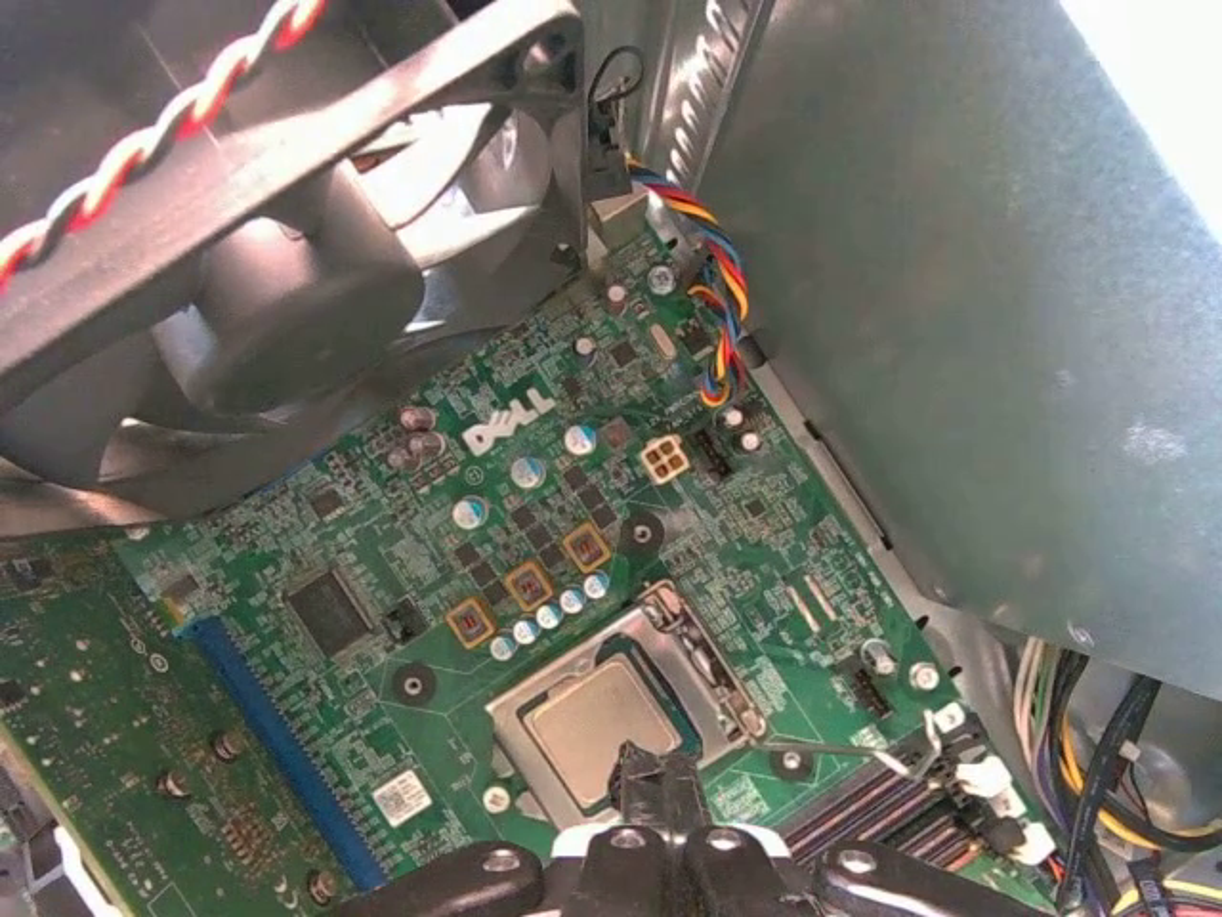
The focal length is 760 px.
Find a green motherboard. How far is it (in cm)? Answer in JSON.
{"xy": [367, 669], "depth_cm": 20.9}
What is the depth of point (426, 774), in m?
0.208
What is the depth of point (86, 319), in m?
0.067
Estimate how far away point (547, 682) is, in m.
0.205
